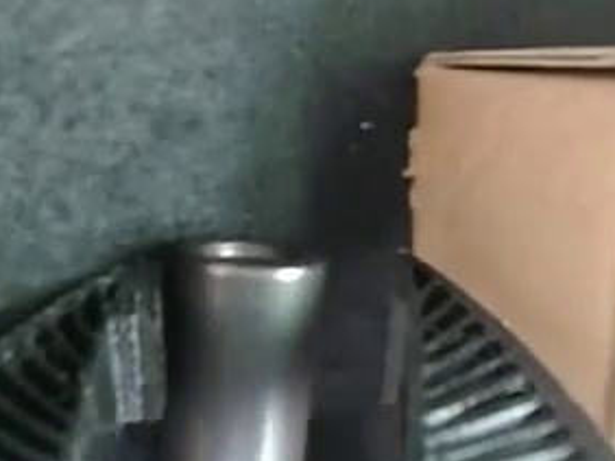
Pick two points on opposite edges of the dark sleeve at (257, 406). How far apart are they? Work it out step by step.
True size ≈ 1.8 cm
Endpoints: (169, 396), (307, 412)
Apparent size = sqrt((307 - 169)^2 + (412 - 396)^2) = 139 px
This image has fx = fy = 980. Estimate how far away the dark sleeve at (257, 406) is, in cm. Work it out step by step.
Depth = focal length * true size / apparent size = 980 * 1.8 / 139 = 12.7 cm
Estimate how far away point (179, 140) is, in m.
0.131
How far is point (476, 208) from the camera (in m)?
0.142
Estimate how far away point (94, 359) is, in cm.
11.2
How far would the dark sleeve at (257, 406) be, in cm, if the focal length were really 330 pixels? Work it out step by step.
Depth = focal length * true size / apparent size = 330 * 1.8 / 139 = 4.3 cm
